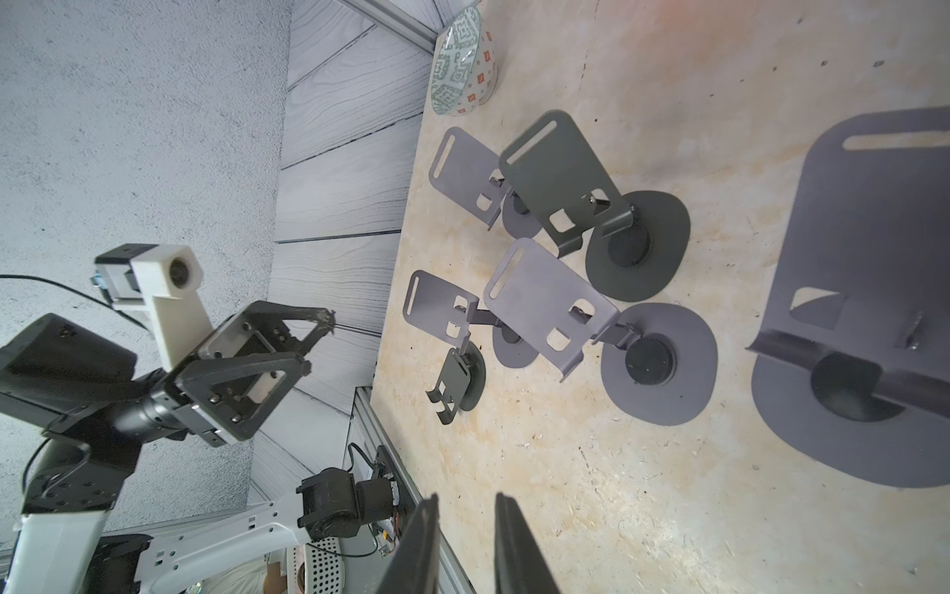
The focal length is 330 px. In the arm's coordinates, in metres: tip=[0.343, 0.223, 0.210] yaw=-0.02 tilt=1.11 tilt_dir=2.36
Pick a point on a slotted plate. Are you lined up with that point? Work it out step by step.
Slotted plate: pixel (539, 291)
Where the gripper would land if lowered straight down: (735, 447)
Gap right in the picture ~ -0.067 m
Gap up in the picture ~ 0.091 m
Picture right, in the arm's axes = (cos(yaw), sin(yaw)) = (cos(-0.02), sin(-0.02)) = (1.000, -0.020)
Picture up, in the arm's axes = (-sin(yaw), cos(yaw)) = (0.020, 1.000)
Move = gap right * picture right + gap up * picture up = -0.067 * (1.000, -0.020) + 0.091 * (0.020, 1.000) = (-0.065, 0.092) m
New position = tip + move = (0.343, 0.223) + (-0.065, 0.092) = (0.278, 0.315) m
Distance to move = sqrt((-0.065)**2 + 0.092**2) = 0.113 m
Lined up (within 0.02 m)? 0.113 >= 0.02, so no
